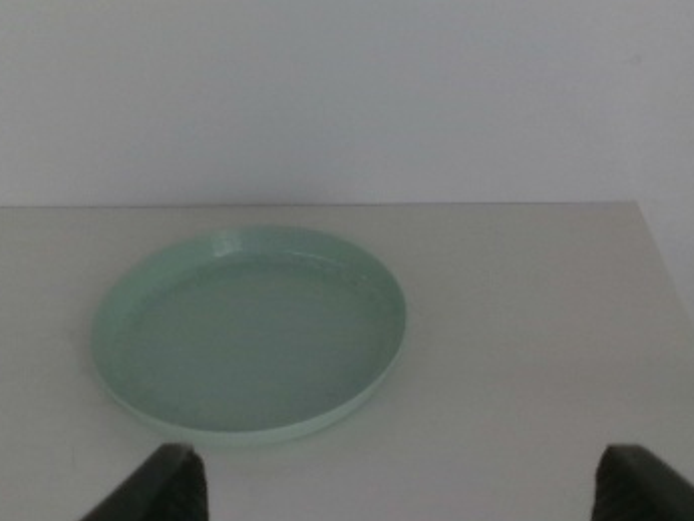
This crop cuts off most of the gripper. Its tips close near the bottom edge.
In the left-right direction, how far is the green bowl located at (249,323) from the fingers in cm? Answer: Left: 7.1 cm
Distance the end effector must still advance to come level with the green bowl in cm? Answer: 40.7 cm
